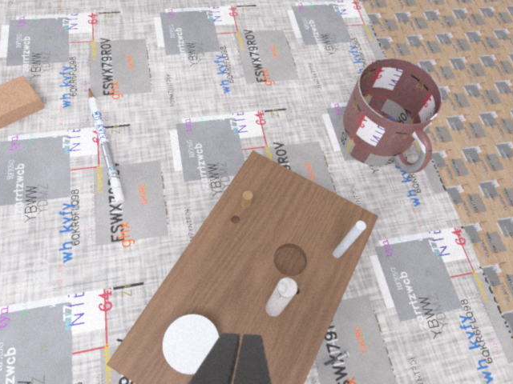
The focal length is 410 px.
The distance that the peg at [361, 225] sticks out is 6.2 cm.
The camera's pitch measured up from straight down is 28°.
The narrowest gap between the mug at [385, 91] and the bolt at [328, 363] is 17.7 cm.
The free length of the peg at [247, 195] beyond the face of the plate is 1.7 cm.
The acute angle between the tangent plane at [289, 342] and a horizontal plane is 0°.
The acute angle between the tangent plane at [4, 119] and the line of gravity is 0°.
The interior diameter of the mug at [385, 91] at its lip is 7.8 cm.
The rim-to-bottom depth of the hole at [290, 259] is 1.0 cm.
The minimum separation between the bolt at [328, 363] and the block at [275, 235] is 1.3 cm.
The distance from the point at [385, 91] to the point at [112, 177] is 29.2 cm.
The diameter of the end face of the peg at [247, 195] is 0.8 cm.
